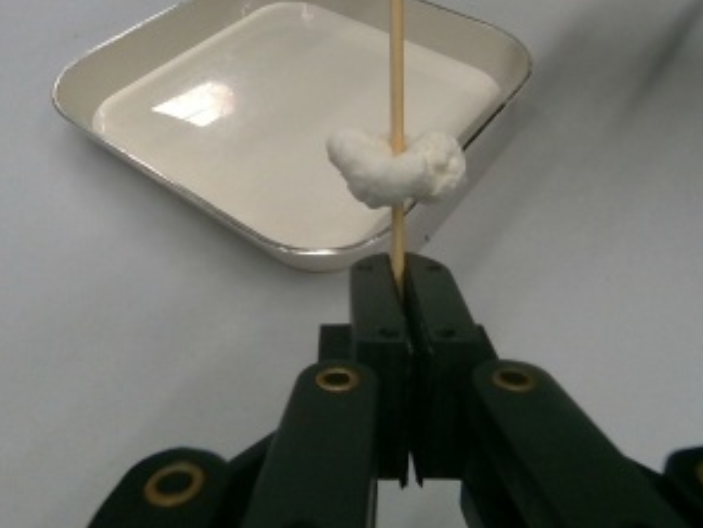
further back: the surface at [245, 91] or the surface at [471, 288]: The surface at [245, 91]
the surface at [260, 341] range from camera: 152 millimeters
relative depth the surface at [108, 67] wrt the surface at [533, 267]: 40 millimeters
